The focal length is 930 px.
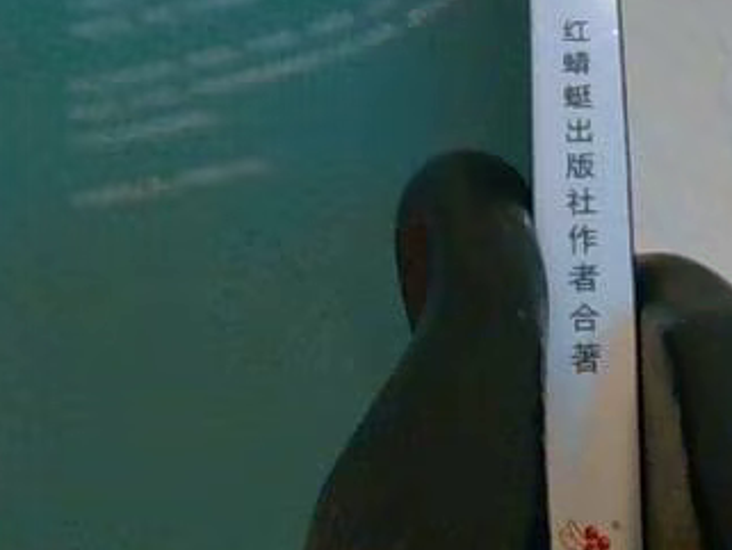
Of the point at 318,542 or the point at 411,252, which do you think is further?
the point at 411,252

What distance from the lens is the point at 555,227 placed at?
0.09 meters

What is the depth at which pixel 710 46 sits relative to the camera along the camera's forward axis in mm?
792

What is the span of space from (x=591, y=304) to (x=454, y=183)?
2.0 cm

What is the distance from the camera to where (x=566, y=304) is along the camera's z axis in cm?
8.4

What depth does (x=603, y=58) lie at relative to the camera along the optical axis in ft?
0.29

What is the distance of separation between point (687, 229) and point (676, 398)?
496mm

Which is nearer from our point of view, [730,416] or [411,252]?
[730,416]

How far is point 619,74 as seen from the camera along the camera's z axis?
8.8 cm

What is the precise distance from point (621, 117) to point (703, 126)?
0.62 metres

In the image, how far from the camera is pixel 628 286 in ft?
0.27

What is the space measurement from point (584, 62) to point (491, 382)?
37 mm

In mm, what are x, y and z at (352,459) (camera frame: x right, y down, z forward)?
(-1, 13, 68)

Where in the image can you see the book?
(224, 172)

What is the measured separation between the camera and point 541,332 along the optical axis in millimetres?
76

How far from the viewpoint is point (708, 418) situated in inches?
2.61

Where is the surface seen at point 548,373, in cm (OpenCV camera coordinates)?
(1.6, 0.9, 8.3)
